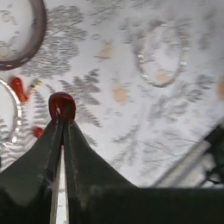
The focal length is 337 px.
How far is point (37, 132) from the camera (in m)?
0.276
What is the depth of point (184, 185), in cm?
37.7
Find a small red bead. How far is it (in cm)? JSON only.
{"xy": [61, 104], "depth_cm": 14.2}
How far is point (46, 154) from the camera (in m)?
0.102
